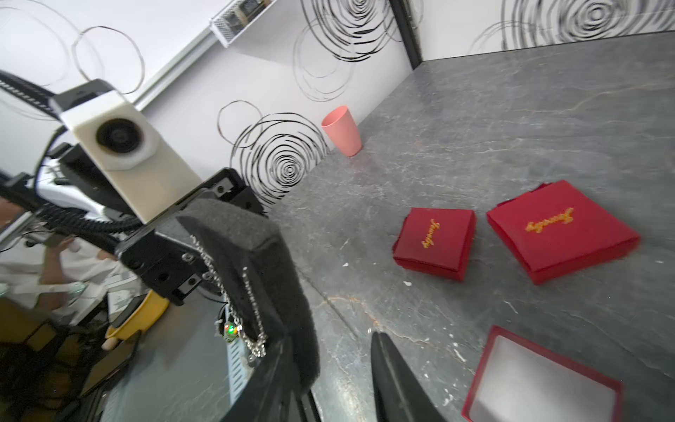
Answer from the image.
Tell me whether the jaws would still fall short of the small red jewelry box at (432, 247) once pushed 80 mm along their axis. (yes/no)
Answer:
yes
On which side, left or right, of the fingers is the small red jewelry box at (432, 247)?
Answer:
right
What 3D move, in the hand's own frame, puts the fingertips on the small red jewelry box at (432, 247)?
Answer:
129 mm right / 88 mm down / 191 mm forward
